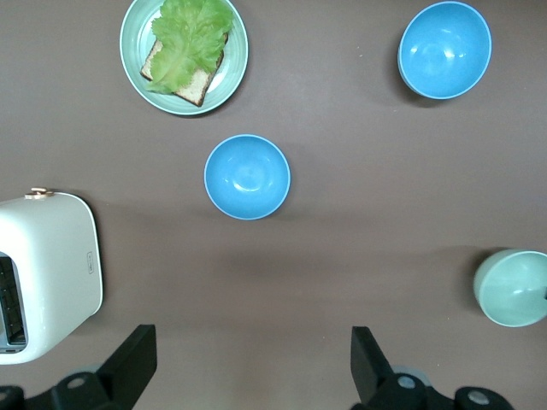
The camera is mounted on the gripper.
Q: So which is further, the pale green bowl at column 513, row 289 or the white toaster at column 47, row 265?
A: pale green bowl
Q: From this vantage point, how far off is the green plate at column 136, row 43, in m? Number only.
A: 0.522
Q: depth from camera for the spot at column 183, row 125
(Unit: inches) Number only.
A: 21.9
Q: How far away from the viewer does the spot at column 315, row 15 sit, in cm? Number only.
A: 52.1
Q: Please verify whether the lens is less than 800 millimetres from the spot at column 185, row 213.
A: Yes.
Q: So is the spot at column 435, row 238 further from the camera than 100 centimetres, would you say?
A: No.
